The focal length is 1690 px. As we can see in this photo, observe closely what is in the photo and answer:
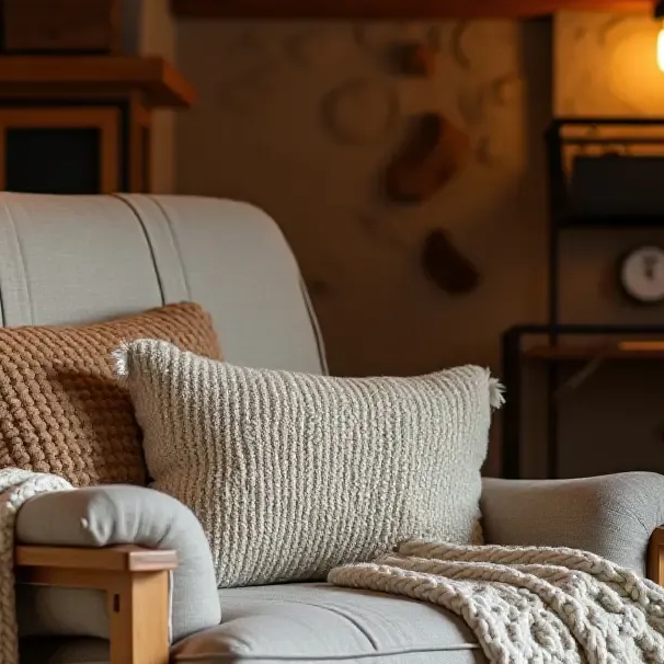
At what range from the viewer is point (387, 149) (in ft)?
15.7

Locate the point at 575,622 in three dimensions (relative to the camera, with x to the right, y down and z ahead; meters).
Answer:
(0.31, 0.37, 2.13)

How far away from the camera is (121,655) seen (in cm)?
193

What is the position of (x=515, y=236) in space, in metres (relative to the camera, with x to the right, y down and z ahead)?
(0.51, -0.27, 4.77)

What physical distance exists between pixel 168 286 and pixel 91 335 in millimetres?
340

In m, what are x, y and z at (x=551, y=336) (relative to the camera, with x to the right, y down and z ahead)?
(0.56, 0.01, 4.34)

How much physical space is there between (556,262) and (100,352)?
227cm

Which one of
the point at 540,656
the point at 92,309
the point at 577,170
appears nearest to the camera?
the point at 540,656

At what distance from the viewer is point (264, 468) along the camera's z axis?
7.61 ft

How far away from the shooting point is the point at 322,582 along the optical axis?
7.99 feet

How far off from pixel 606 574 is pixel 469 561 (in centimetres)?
20

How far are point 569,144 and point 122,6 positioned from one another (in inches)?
47.9

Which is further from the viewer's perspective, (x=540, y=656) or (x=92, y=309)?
(x=92, y=309)

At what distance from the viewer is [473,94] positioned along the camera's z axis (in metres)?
4.78

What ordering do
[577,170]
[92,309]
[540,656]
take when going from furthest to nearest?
[577,170] → [92,309] → [540,656]

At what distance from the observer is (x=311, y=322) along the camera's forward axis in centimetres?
304

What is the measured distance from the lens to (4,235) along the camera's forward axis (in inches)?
106

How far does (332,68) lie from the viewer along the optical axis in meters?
4.78

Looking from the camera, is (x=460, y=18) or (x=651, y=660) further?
(x=460, y=18)

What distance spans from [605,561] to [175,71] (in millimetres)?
2128

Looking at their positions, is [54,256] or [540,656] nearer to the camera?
[540,656]

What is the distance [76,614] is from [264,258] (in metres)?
1.10

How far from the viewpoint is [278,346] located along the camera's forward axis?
115 inches
